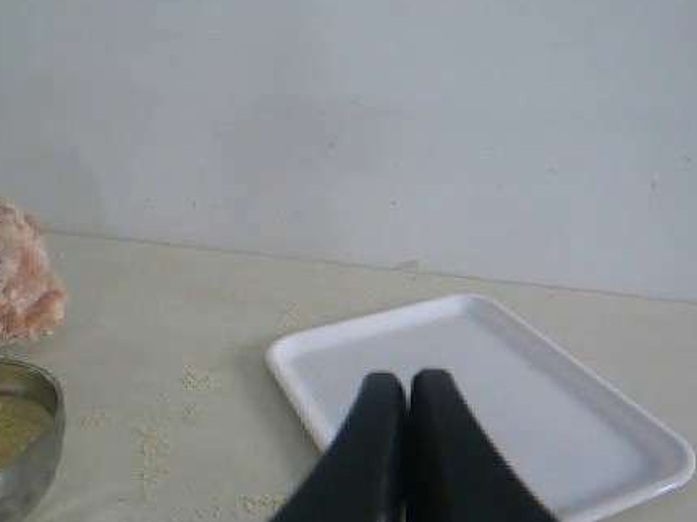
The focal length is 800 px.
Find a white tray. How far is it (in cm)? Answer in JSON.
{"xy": [586, 450], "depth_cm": 48.6}
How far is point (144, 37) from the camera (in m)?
0.710
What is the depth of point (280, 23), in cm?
66.9
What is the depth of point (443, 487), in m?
0.084
